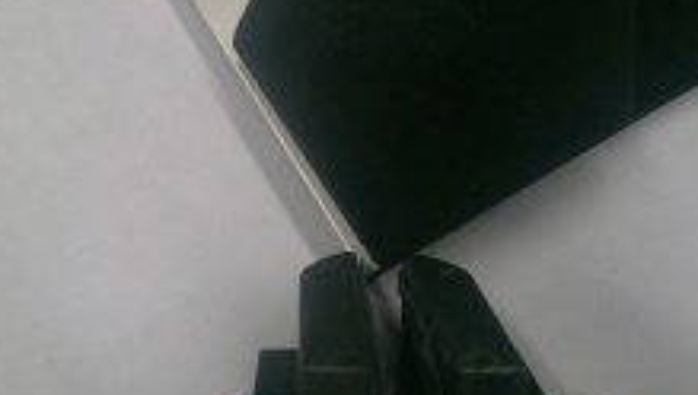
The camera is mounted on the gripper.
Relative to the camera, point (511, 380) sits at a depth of 3 inches.
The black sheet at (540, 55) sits 4 inches from the camera.
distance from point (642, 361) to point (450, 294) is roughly 2 inches
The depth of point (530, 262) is 5 inches.
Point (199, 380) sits 4 inches from the camera.
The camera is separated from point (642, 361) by 4 inches.
